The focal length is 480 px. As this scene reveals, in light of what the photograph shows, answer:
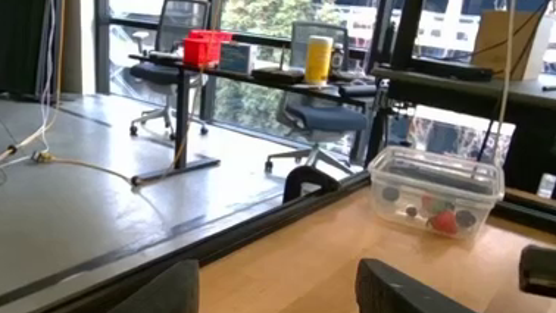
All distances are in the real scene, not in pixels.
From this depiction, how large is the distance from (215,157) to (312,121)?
3.016 ft

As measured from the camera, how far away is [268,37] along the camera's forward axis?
3.843 metres

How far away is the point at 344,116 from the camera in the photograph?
9.737ft

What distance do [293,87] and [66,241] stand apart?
1277 millimetres

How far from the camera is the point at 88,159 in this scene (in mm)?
3269

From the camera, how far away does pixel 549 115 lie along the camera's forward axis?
960 mm

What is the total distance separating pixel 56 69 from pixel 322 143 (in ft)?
9.065

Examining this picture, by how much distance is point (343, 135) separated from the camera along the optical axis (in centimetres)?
326.2

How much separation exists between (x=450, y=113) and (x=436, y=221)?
2.030 ft

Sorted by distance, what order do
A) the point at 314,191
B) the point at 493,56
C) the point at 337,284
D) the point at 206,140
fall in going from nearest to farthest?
the point at 337,284, the point at 314,191, the point at 493,56, the point at 206,140

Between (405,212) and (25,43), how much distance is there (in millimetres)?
4665

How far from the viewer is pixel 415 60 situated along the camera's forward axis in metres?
1.228

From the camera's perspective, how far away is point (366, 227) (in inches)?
24.67

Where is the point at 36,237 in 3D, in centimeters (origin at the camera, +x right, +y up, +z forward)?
(-114.9, -38.0, 214.1)

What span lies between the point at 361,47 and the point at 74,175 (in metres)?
2.170

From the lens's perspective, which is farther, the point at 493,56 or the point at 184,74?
the point at 184,74

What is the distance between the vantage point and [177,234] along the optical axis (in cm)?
239.8

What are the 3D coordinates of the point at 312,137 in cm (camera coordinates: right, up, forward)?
(23.9, 13.1, 348.3)

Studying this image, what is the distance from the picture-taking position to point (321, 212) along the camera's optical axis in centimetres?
65.5

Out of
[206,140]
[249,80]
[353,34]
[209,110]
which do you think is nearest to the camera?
[249,80]

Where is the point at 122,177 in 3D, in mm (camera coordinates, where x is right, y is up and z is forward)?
(-1011, -133, 3024)

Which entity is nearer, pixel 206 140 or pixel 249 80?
pixel 249 80

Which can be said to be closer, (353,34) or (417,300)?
(417,300)
